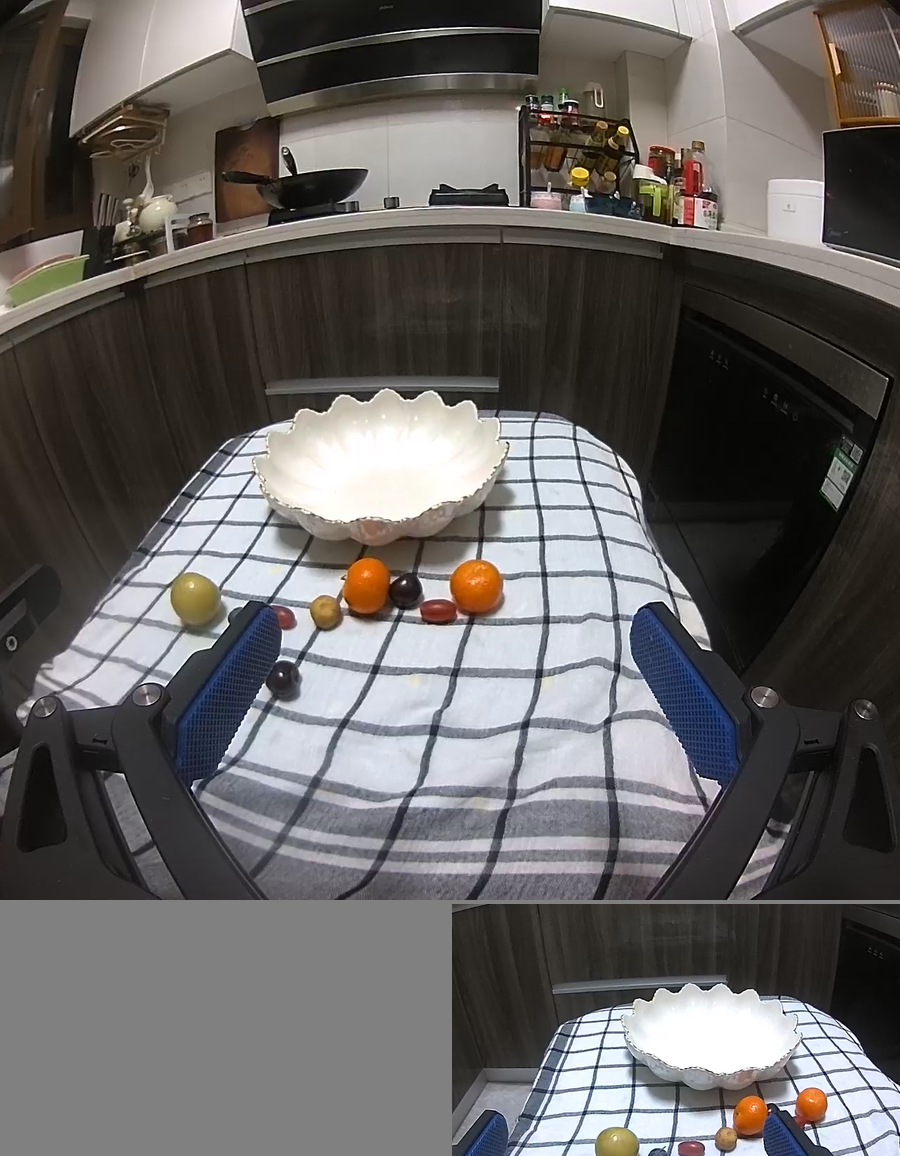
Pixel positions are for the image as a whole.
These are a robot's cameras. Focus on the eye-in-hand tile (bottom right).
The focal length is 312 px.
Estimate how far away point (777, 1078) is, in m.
0.425
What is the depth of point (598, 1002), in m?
1.022
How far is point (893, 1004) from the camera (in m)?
0.599
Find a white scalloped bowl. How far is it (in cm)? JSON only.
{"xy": [712, 1034], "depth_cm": 54.3}
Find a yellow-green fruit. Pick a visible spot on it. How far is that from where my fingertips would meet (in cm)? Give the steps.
Where the fingertips would meet: at (634, 1105), depth ≈ 13.1 cm
Yellow-green fruit: at (617, 1148), depth ≈ 29.4 cm
Ahead = object depth - fingertip depth = 29.4 - 13.1 = 16.3 cm
Right of the fingertips ≈ -1.7 cm
Down from the fingertips ≈ 8.9 cm
Straight-line distance = √(ahead² + right² + down²) = √(16.3² + (-1.7)² + 8.9²) = 18.6 cm
